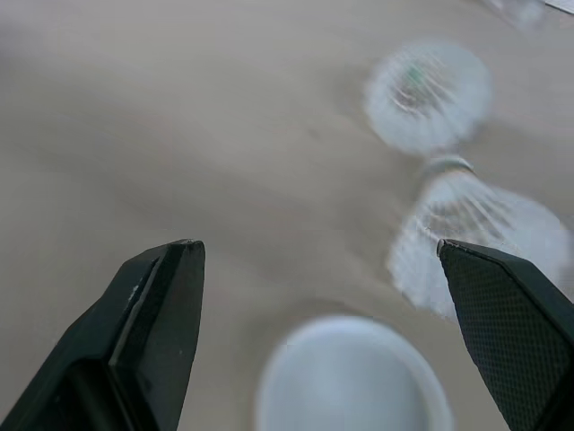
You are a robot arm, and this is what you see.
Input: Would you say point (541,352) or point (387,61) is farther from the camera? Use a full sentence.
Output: Comparing point (387,61) and point (541,352), the more distant object is point (387,61).
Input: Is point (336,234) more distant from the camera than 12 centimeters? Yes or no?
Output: Yes
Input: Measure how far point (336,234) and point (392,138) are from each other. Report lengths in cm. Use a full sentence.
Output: A straight line from point (336,234) to point (392,138) would be 7.2 centimeters long.
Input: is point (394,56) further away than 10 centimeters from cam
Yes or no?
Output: Yes
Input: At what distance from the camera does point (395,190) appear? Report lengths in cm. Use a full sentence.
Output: The camera is separated from point (395,190) by 16.9 centimeters.
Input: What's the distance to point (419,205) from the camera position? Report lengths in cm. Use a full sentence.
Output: The camera is separated from point (419,205) by 16.5 centimeters.
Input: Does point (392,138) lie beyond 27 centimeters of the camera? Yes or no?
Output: No
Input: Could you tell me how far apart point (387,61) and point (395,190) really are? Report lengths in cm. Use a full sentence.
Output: The distance separating point (387,61) and point (395,190) is roughly 10.3 centimeters.
